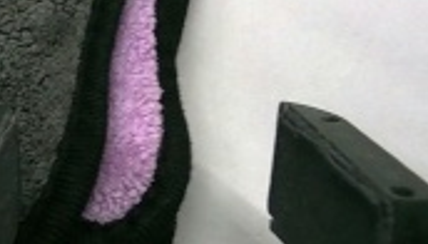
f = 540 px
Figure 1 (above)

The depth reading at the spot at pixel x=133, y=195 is eleven centimetres.
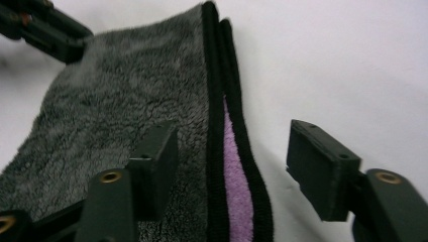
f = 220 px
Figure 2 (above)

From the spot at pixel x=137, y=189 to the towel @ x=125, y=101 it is ten centimetres.
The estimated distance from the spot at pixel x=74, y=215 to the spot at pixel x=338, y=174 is eight centimetres.
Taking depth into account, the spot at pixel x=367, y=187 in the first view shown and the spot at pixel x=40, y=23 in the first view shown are nine centimetres apart.
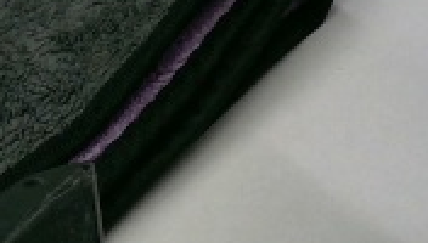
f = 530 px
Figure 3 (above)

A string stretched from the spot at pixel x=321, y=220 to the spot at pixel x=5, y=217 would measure eight centimetres.
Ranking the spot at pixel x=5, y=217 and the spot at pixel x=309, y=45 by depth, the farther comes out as the spot at pixel x=309, y=45.
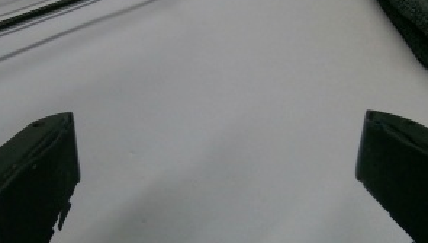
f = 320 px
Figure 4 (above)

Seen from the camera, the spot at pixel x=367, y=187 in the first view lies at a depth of eight centimetres.
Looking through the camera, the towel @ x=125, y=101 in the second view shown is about sixteen centimetres away.
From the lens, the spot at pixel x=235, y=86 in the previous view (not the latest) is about sixteen centimetres away.
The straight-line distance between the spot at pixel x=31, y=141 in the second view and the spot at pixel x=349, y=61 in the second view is twenty-three centimetres.
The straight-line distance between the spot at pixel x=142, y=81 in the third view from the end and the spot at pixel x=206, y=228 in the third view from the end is twelve centimetres.
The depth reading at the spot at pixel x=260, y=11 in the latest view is twenty-four centimetres.
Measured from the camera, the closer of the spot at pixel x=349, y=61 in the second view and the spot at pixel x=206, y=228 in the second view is the spot at pixel x=206, y=228 in the second view.
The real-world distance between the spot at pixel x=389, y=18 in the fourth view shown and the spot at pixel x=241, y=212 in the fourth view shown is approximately twenty-one centimetres.
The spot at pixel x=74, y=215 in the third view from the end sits six centimetres from the camera.
